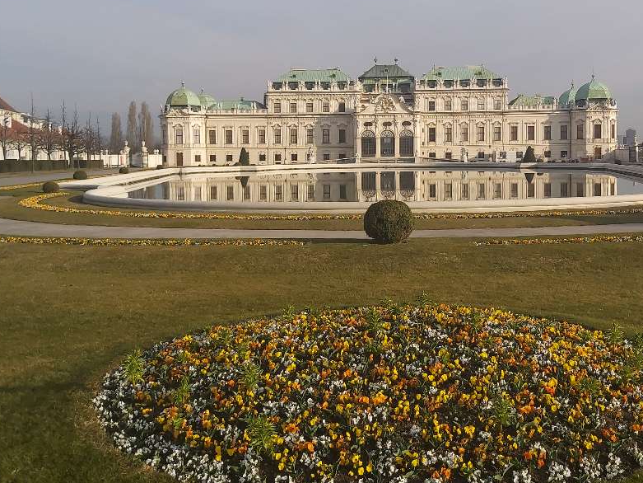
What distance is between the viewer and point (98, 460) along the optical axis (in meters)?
6.22

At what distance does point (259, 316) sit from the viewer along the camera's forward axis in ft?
34.5

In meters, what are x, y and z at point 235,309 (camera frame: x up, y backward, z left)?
(-1.35, -11.43, 1.71)

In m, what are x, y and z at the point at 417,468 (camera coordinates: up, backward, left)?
(-2.27, -5.65, -0.98)

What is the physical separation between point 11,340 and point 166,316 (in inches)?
100

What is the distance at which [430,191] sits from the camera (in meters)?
38.9

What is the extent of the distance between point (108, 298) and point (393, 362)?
7.73m

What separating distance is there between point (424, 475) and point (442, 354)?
197 centimetres

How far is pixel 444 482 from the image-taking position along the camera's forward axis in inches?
215

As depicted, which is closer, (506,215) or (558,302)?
(558,302)

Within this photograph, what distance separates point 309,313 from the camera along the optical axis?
972 cm

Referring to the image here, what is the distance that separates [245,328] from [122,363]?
1.85 meters

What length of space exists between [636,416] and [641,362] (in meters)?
1.16

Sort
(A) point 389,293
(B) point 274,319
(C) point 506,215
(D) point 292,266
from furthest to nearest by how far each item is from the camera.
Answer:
(C) point 506,215, (D) point 292,266, (A) point 389,293, (B) point 274,319

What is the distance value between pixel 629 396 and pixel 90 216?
24.5 m

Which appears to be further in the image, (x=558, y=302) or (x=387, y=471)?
(x=558, y=302)

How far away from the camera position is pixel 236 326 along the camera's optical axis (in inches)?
357

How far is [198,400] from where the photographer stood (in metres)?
6.95

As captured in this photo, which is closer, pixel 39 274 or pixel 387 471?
pixel 387 471

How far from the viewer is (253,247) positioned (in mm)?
17075

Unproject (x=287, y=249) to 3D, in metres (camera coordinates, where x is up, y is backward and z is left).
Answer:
(-0.21, -16.70, 0.98)

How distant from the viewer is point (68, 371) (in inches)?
339

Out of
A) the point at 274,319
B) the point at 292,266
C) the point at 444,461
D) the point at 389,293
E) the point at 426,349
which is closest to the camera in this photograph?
the point at 444,461
